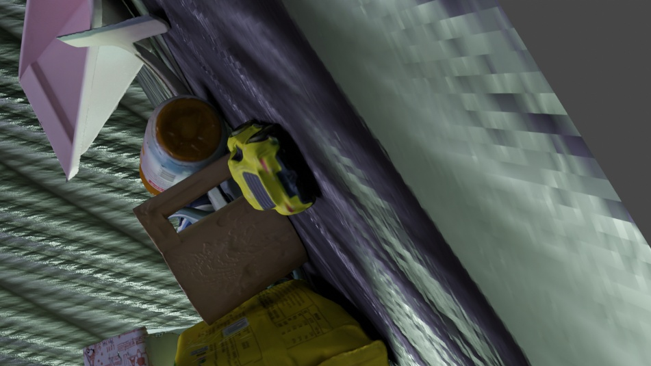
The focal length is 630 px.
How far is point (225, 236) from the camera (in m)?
0.491
